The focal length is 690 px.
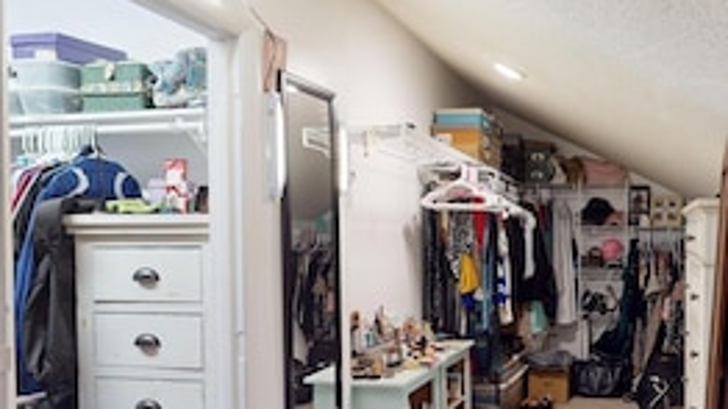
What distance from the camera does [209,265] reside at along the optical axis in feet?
8.97

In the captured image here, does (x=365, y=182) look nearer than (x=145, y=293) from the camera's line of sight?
No

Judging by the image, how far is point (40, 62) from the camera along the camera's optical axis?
3260 mm

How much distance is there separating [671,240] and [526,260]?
1392 millimetres

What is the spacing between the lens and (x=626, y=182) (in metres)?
5.55

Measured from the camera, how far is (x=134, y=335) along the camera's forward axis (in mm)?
2871

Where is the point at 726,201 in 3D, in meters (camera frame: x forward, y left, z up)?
(2.19, -1.26, 0.02)

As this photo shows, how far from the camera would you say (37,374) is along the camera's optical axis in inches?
115

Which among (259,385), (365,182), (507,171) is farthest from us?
(507,171)

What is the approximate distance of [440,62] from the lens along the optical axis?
15.7 ft

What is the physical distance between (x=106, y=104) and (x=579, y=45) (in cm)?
191

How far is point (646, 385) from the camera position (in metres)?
4.65

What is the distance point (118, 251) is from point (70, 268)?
207mm

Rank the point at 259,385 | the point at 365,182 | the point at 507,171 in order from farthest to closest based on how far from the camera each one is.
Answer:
the point at 507,171 > the point at 365,182 > the point at 259,385

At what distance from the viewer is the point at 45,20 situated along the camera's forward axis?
404 cm

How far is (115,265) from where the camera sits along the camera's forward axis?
2.94 meters

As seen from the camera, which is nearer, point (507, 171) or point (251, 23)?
point (251, 23)

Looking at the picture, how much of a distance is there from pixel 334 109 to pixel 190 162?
0.66 metres

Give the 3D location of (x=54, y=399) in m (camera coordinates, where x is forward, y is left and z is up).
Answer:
(2.90, 1.08, -0.73)

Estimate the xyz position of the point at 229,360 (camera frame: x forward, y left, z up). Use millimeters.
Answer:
(2530, 422, -538)

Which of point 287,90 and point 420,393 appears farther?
point 420,393

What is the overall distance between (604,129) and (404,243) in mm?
1409

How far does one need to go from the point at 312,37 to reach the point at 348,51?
36 cm
